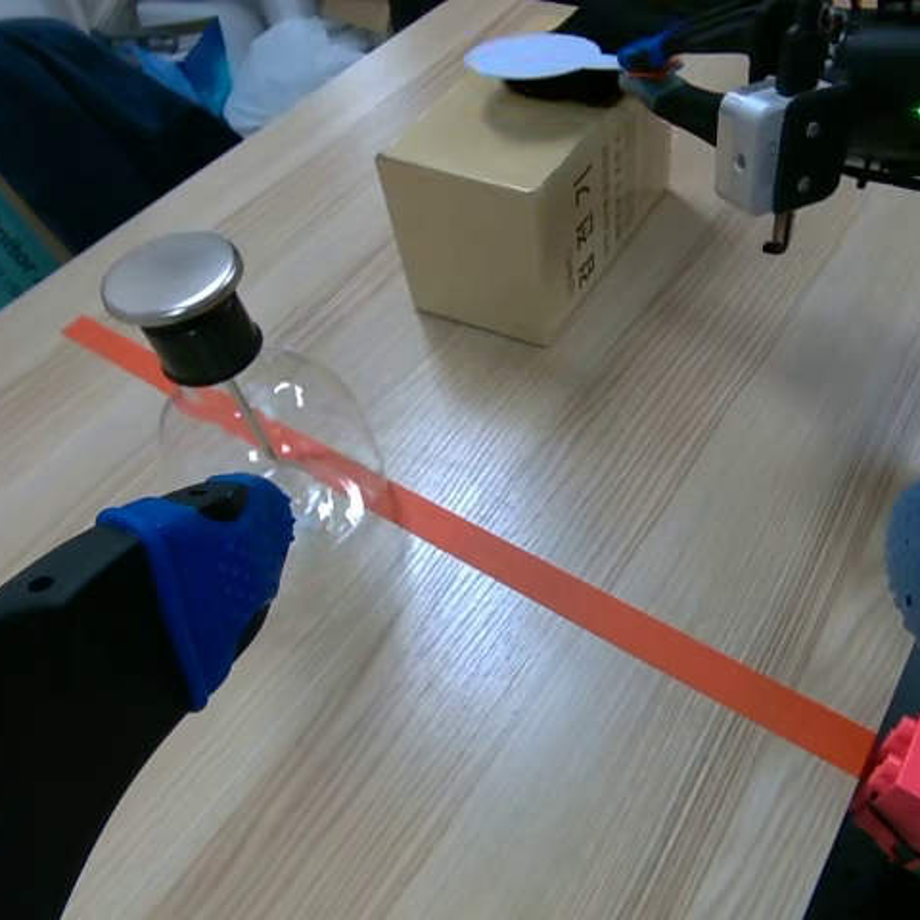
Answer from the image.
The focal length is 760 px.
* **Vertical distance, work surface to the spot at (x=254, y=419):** 9.1 centimetres
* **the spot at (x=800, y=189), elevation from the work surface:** 13.2 centimetres
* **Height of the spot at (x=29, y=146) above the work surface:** 5.1 centimetres
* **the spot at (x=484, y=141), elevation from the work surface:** 10.3 centimetres
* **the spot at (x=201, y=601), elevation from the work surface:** 23.1 centimetres
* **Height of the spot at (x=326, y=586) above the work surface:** 0.0 centimetres
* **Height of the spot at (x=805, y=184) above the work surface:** 13.3 centimetres
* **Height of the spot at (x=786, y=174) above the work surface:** 14.0 centimetres
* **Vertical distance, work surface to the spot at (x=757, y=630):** 0.0 centimetres
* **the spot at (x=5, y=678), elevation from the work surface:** 25.2 centimetres
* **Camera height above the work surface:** 31.1 centimetres
